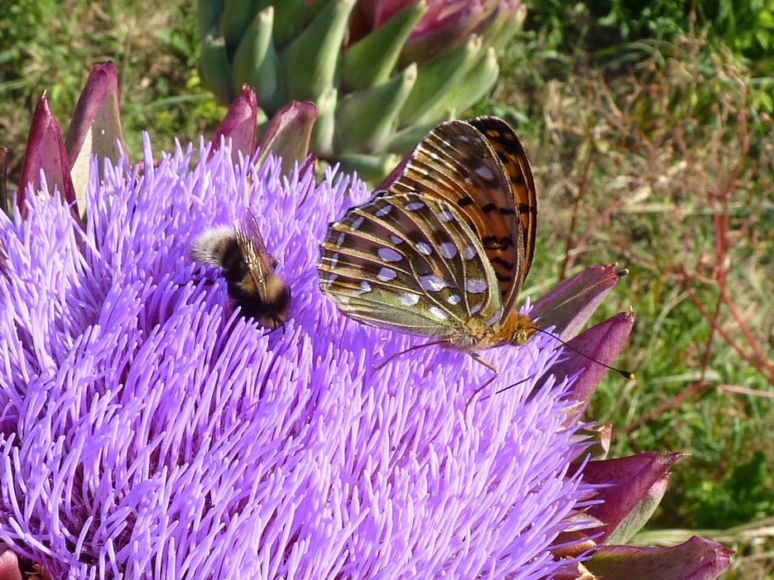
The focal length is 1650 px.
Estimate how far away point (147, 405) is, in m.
0.208
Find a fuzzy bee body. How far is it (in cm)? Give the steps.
Location: (245, 270)
Opposite edges: (213, 226), (282, 323)
Span in pixels = √((282 − 213)² + (323 − 226)²) = 119 px
True span ≈ 1.6 cm
Depth = focal length × true span ÷ span in pixels = 1650 × 1.6 ÷ 119 = 22.2 cm
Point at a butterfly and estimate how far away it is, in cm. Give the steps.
Location: (442, 241)
Opposite edges: (381, 328), (516, 135)
Span in pixels = √((516 − 381)² + (328 − 135)²) = 236 px
True span ≈ 3.4 cm
Depth = focal length × true span ÷ span in pixels = 1650 × 3.4 ÷ 236 = 23.8 cm
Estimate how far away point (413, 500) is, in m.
0.208
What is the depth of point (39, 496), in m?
0.202
